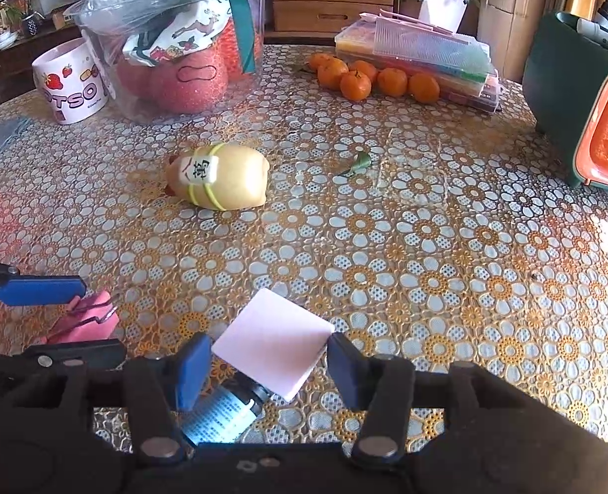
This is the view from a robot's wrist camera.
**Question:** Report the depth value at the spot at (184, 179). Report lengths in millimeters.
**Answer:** Approximately 238 millimeters

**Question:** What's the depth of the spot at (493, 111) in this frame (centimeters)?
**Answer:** Approximately 36.3 centimeters

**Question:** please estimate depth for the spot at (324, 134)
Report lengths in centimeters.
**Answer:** Approximately 33.1 centimeters

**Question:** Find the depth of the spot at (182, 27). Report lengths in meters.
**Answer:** Approximately 0.290 meters

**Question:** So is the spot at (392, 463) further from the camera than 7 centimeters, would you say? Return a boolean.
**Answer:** False

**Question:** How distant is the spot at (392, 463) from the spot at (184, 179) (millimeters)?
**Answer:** Approximately 224 millimeters

